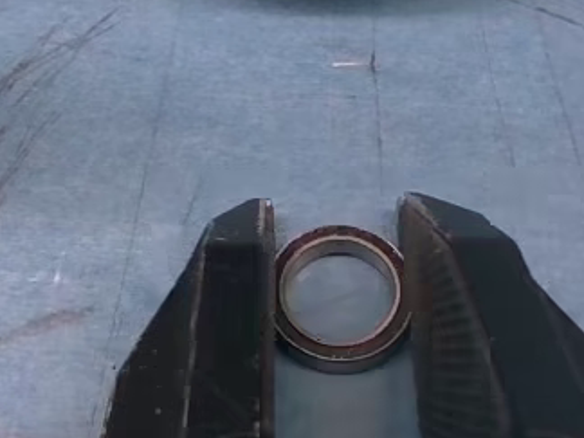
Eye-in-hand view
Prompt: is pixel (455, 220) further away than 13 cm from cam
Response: no

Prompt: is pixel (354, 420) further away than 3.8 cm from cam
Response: yes

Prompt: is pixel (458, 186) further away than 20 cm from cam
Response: no

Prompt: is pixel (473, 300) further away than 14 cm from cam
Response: no

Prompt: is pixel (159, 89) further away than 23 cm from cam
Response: no

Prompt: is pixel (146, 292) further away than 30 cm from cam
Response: no

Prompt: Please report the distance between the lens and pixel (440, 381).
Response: roughly 7.8 cm

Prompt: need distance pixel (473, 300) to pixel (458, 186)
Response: roughly 4.5 cm

